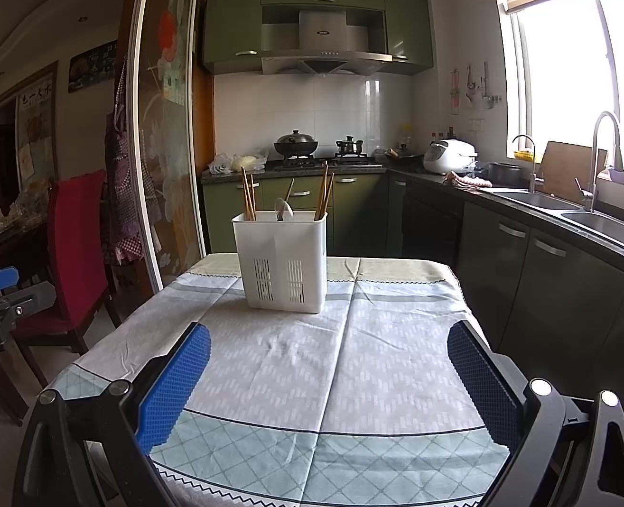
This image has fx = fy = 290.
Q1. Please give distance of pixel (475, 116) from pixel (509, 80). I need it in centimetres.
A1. 39.6

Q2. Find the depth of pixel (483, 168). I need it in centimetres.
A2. 138.5

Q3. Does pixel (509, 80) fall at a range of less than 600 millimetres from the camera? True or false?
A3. false

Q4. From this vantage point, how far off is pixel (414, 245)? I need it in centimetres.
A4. 163.2

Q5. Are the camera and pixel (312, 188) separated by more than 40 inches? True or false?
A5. true

